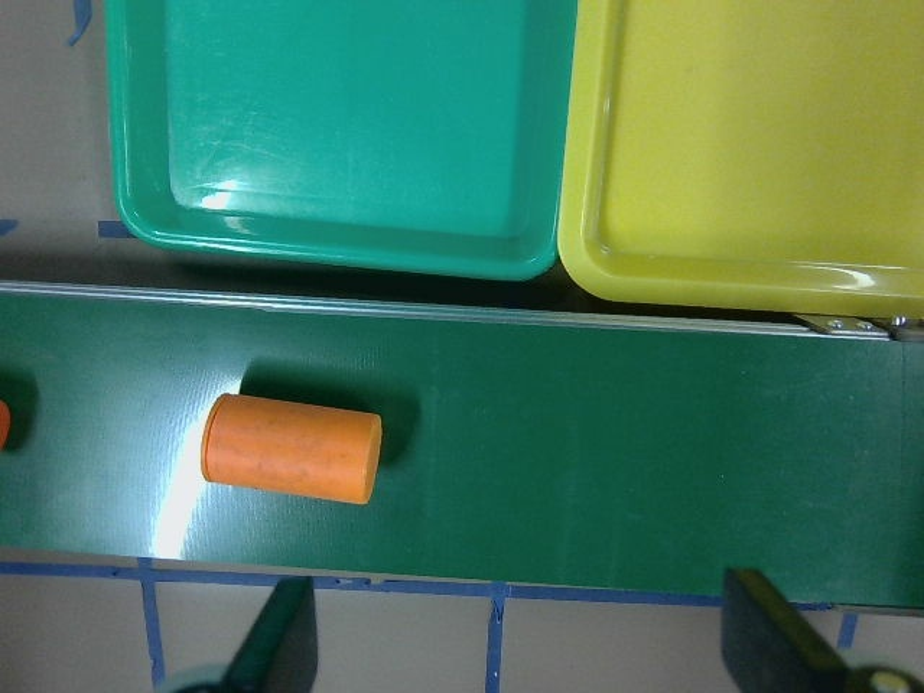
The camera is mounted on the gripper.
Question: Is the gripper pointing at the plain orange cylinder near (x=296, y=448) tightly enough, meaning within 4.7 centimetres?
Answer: no

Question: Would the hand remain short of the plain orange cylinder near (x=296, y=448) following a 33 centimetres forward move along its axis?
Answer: no

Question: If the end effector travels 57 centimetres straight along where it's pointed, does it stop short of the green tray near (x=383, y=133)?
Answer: no

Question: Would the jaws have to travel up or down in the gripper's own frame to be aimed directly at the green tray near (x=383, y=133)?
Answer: up

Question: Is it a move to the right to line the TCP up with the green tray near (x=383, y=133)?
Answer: no

